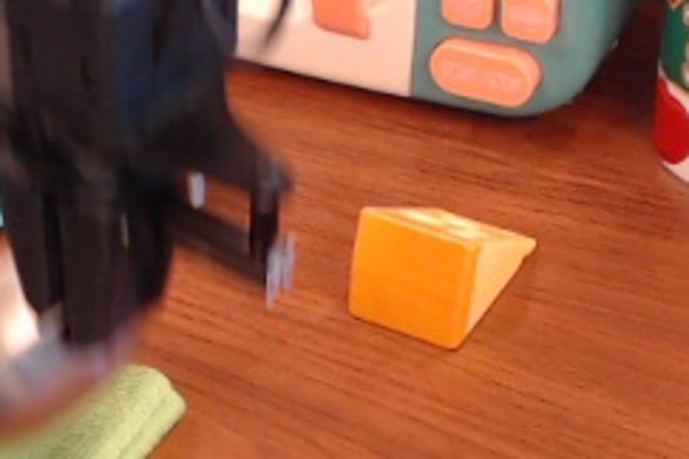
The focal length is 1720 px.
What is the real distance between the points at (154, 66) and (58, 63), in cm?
2.0
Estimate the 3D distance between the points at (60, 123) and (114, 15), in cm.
3.2
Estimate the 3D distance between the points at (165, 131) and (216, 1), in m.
0.032
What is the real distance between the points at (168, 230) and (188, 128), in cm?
2.4
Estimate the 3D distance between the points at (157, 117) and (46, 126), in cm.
2.3
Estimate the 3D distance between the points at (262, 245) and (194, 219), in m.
0.017
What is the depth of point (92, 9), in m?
0.339
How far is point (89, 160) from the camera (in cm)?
38.4
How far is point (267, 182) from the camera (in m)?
0.356
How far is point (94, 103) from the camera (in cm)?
35.6
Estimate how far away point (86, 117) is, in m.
0.360
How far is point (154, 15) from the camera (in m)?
0.352
